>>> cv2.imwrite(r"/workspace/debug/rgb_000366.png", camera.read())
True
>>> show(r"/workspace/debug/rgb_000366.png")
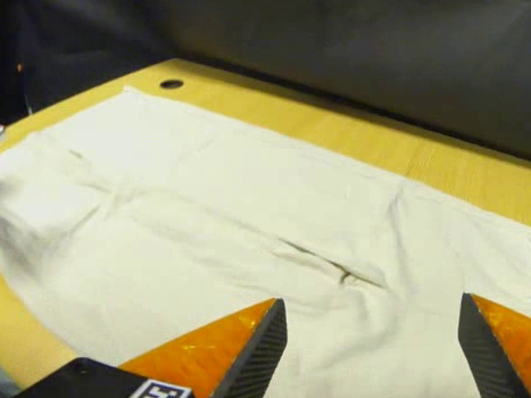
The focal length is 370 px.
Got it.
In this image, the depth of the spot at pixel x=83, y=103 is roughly 62.2 cm.
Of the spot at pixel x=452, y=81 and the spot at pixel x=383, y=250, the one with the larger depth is the spot at pixel x=452, y=81.
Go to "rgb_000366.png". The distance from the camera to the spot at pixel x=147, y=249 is 37.7 cm.
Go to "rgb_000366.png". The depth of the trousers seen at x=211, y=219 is 41.8 cm.
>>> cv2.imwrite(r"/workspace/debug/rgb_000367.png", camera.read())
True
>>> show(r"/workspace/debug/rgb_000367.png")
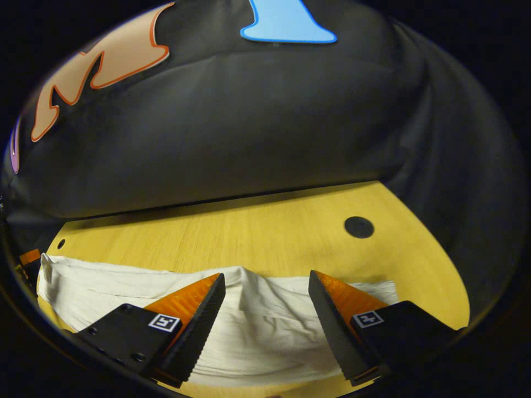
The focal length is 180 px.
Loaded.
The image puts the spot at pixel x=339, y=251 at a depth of 23.4 cm.
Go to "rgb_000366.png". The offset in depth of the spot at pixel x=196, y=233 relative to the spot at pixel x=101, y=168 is -7.5 cm.
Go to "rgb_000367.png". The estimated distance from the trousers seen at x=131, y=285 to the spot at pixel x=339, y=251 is 32.5 cm.
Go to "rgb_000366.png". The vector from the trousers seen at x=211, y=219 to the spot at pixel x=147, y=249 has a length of 8.5 cm.
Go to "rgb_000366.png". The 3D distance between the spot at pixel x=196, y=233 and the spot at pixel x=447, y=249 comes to 28.4 cm.
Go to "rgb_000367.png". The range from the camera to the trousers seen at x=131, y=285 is 18.4 cm.
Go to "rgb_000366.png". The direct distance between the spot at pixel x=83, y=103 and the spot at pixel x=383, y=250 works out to 60.0 cm.
